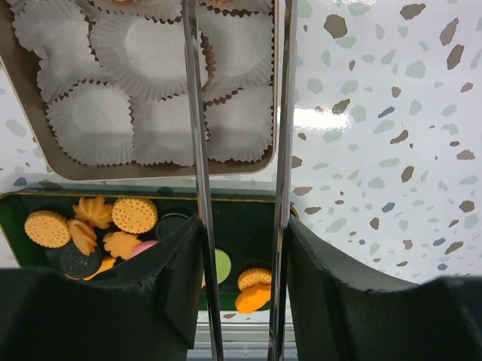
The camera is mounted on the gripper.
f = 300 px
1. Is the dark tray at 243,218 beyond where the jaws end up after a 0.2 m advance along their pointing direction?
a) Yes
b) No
b) No
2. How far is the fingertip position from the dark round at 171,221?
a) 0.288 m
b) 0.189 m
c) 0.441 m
b) 0.189 m
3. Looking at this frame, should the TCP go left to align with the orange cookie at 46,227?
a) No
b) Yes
b) Yes
